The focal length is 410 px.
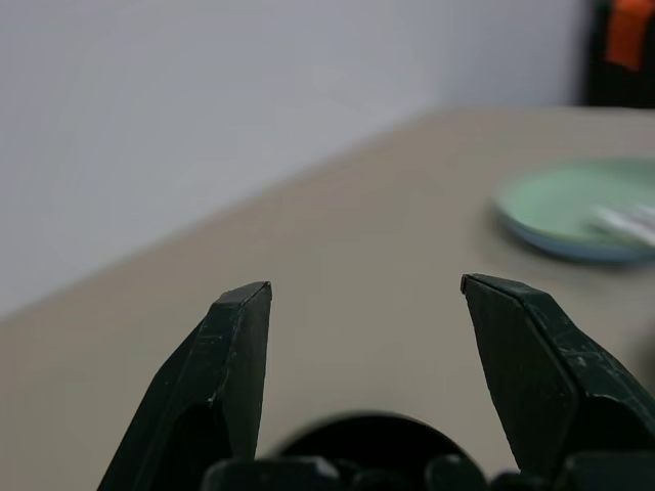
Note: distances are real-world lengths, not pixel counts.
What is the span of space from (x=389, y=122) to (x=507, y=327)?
2.490 feet

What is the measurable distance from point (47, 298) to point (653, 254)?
0.658 m

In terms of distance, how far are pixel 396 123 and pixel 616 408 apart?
79.2 centimetres

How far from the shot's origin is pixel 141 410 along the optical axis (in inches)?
2.36

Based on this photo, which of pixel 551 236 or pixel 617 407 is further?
pixel 551 236

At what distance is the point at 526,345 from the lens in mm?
72

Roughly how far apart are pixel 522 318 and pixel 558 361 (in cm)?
1.1

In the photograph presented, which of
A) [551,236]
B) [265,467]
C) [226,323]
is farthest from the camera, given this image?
[551,236]

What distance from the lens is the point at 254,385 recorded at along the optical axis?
0.077 metres

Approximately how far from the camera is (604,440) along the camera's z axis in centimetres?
6.0

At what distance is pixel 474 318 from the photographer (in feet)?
0.329

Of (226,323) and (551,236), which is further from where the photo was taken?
(551,236)

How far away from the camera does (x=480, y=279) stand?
0.316 ft

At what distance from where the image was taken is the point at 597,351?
0.212 ft

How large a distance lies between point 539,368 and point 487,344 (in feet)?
0.078

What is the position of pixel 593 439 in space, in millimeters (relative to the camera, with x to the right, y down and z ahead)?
(41, 29, 61)

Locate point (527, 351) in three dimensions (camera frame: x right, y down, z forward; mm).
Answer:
(36, 19, 72)

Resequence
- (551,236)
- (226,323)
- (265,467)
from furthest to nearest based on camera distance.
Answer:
(551,236) → (226,323) → (265,467)

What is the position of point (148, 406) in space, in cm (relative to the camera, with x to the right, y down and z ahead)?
(-2.7, 2.4, 6.0)

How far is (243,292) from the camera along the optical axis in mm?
89

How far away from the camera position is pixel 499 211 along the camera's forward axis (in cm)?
44.4

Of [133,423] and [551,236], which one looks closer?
[133,423]
